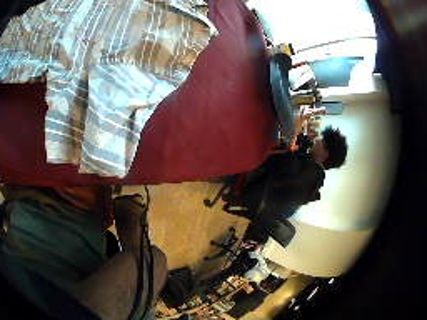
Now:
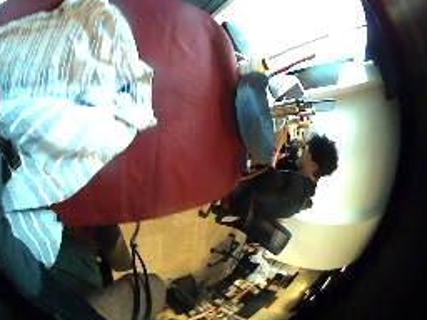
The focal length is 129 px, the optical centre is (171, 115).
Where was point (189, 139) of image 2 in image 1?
[231, 96]
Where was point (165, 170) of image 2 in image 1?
[211, 122]
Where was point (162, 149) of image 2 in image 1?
[210, 99]
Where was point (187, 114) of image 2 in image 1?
[230, 73]
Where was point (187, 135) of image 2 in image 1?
[230, 93]
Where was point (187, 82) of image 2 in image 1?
[229, 46]
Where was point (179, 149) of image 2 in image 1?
[223, 103]
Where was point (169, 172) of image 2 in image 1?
[214, 124]
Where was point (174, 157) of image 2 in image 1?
[219, 110]
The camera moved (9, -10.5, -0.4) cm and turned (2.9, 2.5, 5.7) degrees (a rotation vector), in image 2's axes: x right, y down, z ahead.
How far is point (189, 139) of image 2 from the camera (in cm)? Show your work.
Match in image 1: (231, 96)
Lens distortion: too large to triangulate
Depth by eye ≈ 31.9 cm
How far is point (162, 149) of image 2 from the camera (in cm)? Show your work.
Match in image 1: (210, 99)
Lens distortion: small
Without the rotation = (210, 99) rotated by (-2.9, -2.5, -5.7) degrees = (202, 102)
Shift in y = 102 − 149 = -47 px
Pixels from centre = 102 − 115 = -13 px
Depth = (focal length × move down − pixels from centre × move ahead) / shift = (129 × (-10.5) − (-13) × (-0.4)) / (-47) = (-1354.5 − 5.2) / (-47) = -1359.7 / (-47) = 28.9 cm
